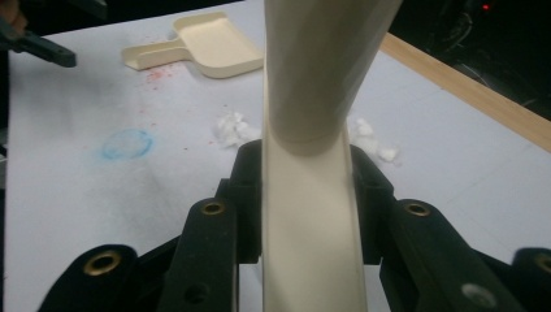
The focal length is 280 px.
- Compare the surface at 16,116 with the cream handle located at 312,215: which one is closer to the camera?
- the cream handle located at 312,215
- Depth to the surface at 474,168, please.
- 29 centimeters
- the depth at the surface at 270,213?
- 8 centimeters
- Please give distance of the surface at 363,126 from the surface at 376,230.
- 26 centimeters
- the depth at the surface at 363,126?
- 32 centimeters
